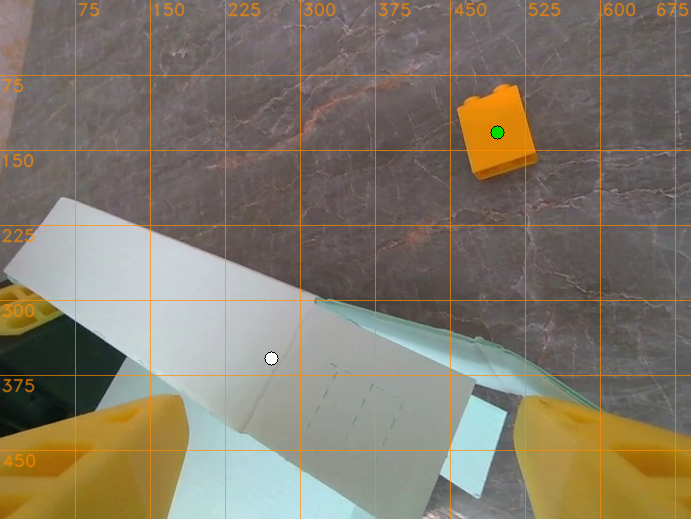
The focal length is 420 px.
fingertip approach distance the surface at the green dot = 15.3 centimetres
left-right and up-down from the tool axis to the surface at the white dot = left 2.0 centimetres and up 0.2 centimetres
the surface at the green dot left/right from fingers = right 7.5 centimetres
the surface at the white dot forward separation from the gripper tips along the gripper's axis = 1.7 centimetres
